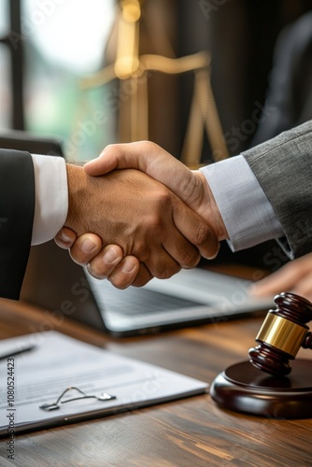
The longest visible dimension of the silver laptop at (133, 301) is 0.9 feet.
The white shirt cuff at (242, 204) has a depth from the camera of 3.5 feet.
The photo places the laptop keyboard at (137, 300) at a depth of 4.0 feet.
